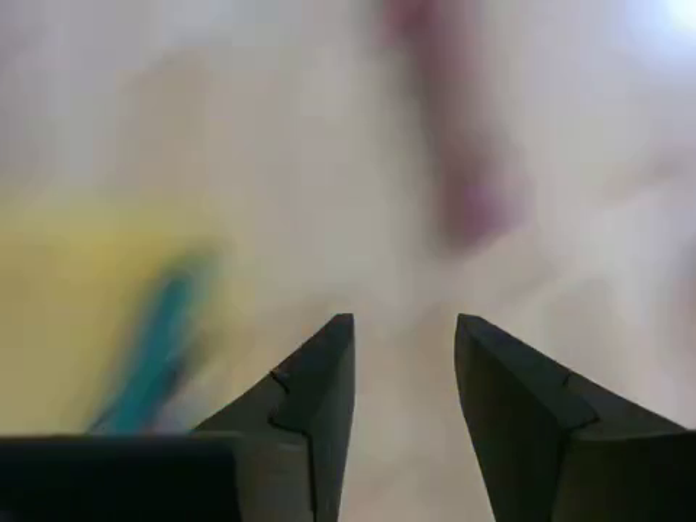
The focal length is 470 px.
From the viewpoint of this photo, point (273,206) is 24 cm away.
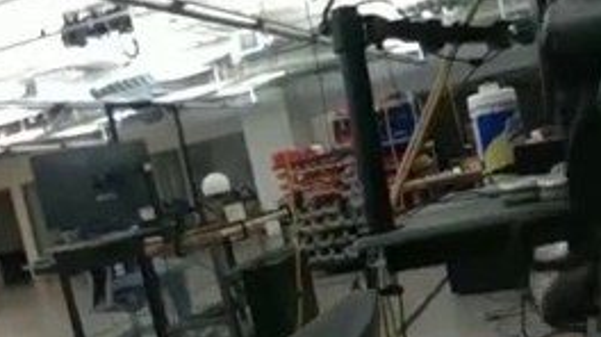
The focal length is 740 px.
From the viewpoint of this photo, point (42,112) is 504 cm away.
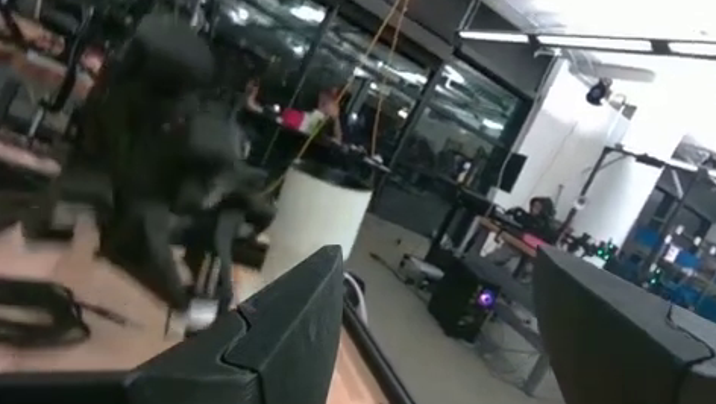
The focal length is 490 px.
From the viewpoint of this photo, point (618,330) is 7 cm away.
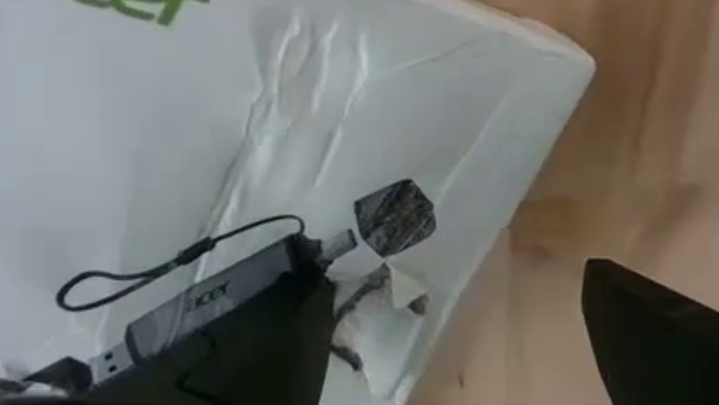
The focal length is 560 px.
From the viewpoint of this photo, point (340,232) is 9 cm away.
